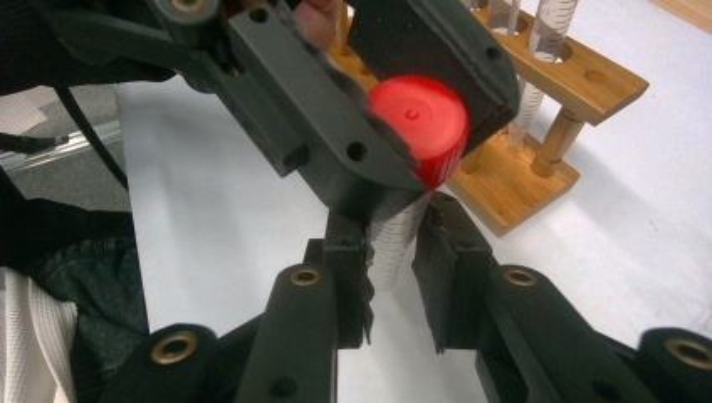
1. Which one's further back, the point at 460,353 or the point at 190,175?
the point at 190,175
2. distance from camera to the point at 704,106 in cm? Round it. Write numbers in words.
twenty-eight centimetres
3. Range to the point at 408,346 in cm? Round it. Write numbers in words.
nineteen centimetres
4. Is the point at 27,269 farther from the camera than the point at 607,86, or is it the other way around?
the point at 27,269
